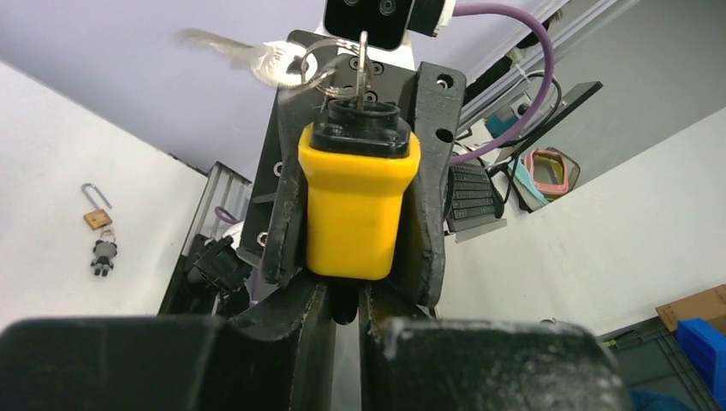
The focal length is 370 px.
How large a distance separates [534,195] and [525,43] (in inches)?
81.07

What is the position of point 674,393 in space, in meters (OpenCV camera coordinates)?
(1.345, 0.787, 1.573)

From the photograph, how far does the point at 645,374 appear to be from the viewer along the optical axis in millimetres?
1669

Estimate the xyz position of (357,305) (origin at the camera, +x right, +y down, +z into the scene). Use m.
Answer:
(-0.001, 0.022, 0.086)

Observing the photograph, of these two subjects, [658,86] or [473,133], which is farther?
[658,86]

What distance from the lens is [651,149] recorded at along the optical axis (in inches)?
84.15

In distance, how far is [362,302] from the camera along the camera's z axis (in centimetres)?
8.9

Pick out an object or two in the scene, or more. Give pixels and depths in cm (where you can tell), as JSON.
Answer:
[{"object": "spare key", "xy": [228, 47]}, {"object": "small brass lock", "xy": [95, 214], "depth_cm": 57.9}, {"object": "thin metal ring", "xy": [312, 64]}, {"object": "silver key", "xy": [364, 64]}, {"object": "padlock", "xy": [354, 214], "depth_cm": 8.9}]

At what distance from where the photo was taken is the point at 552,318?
2.140m

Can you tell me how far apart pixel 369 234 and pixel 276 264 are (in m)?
0.025

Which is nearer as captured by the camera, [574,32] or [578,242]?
[574,32]

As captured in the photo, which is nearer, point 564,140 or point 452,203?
point 452,203

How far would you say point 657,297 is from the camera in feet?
5.876

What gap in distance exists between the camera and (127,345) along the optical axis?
32mm

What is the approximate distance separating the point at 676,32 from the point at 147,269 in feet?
10.418

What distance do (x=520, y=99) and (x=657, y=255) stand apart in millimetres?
1755

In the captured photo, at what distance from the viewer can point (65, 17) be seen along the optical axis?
61.4 cm

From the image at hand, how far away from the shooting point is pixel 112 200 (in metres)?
0.620
